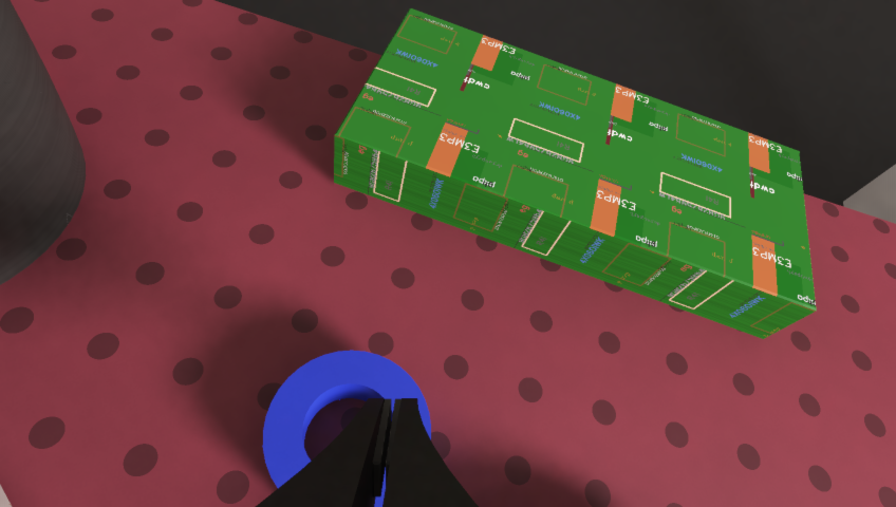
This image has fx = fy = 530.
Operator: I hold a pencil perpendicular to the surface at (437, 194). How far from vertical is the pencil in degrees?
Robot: 90
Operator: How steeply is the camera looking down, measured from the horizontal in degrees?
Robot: 57
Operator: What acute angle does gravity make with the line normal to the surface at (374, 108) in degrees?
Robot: 0
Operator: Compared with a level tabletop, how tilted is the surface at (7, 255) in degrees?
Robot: 85
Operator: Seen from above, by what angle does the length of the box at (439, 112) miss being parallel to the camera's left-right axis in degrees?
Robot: 17
